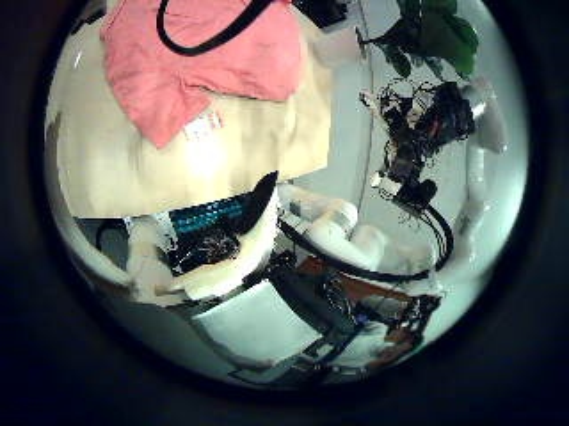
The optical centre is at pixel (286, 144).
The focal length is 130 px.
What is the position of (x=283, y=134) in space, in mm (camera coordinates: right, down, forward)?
(-11, -35, 473)

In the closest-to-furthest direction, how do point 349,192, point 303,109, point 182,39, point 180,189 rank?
point 182,39 < point 180,189 < point 303,109 < point 349,192

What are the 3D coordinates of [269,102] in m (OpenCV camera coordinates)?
(-0.055, -0.133, 0.414)

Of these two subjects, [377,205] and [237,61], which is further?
[377,205]

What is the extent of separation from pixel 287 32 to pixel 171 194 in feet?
2.09

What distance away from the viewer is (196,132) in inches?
10.58

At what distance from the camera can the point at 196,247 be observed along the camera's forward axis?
314mm

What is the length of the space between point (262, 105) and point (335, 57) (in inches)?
16.76

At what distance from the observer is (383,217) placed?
0.88 metres

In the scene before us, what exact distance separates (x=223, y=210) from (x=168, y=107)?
0.33 metres

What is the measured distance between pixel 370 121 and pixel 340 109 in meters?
0.28

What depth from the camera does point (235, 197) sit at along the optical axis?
41.1 cm

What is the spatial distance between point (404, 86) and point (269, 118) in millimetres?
1019

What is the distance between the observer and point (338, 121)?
1.12 meters

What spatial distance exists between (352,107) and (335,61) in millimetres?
592

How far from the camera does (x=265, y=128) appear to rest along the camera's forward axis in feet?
1.36

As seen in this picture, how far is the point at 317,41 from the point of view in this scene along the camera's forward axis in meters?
0.54

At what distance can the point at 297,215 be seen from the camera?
39.9 cm

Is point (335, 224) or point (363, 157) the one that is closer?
point (335, 224)

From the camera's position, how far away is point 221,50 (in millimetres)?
262

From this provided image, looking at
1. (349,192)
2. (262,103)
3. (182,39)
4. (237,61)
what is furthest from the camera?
(349,192)

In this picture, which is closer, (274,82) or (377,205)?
(274,82)

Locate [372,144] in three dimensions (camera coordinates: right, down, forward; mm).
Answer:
(671, 6, 942)
